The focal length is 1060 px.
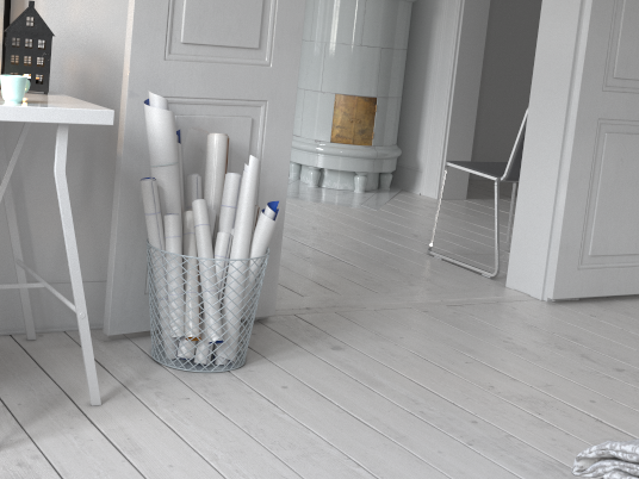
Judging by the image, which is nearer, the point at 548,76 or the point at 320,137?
the point at 548,76

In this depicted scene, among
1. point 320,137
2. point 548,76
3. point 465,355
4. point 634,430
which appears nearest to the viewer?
point 634,430

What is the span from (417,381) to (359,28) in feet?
12.4

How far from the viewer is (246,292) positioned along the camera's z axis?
10.6ft

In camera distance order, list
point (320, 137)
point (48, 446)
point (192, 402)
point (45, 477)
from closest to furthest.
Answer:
1. point (45, 477)
2. point (48, 446)
3. point (192, 402)
4. point (320, 137)

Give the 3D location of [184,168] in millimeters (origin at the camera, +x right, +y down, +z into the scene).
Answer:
(-428, -224, 3317)

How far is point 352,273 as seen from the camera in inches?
181

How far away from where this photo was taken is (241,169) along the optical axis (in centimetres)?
347

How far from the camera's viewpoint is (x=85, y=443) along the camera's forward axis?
2517mm

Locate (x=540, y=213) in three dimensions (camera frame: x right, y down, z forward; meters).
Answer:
(0.92, -0.11, 4.46)

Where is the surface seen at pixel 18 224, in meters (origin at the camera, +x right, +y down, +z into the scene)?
(-0.92, -0.04, 3.19)

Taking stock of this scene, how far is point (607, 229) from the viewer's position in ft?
14.7

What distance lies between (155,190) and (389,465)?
105 centimetres

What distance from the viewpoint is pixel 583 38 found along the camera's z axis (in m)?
4.21

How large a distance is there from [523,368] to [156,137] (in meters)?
1.41

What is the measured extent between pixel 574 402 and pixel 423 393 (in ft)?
1.51

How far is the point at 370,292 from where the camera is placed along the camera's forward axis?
14.1 feet

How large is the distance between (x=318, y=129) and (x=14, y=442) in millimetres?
4520

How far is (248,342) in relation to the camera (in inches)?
127

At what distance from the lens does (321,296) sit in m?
4.15

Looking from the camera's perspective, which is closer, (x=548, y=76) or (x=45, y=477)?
(x=45, y=477)

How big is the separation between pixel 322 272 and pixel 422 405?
155 cm

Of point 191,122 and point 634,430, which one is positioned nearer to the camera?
point 634,430
